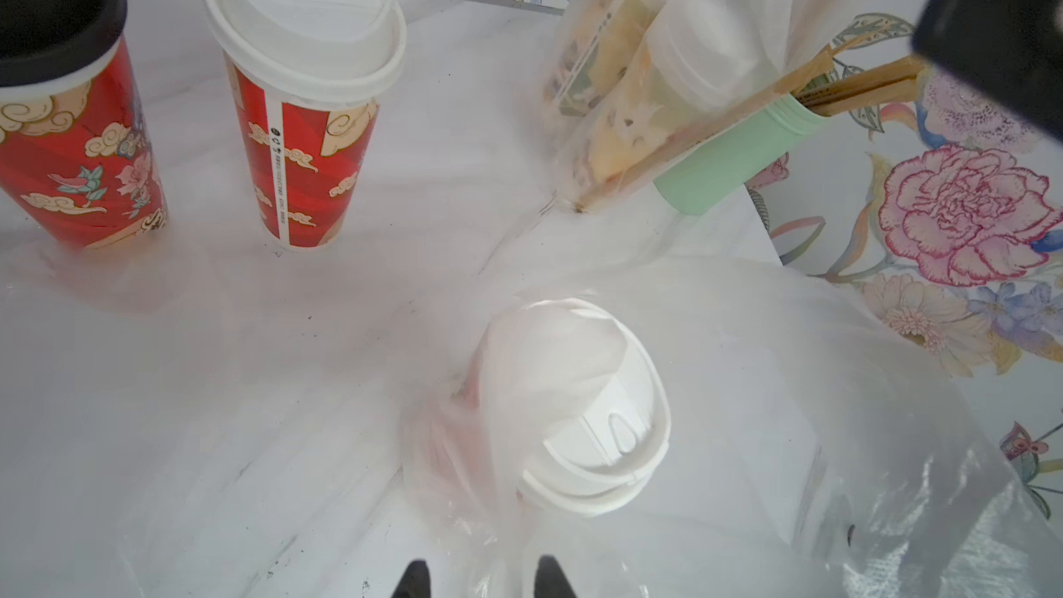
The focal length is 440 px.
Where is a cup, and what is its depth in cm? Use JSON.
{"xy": [306, 18], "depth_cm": 18.8}
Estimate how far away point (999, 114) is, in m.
0.453
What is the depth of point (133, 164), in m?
0.225
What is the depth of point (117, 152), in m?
0.209
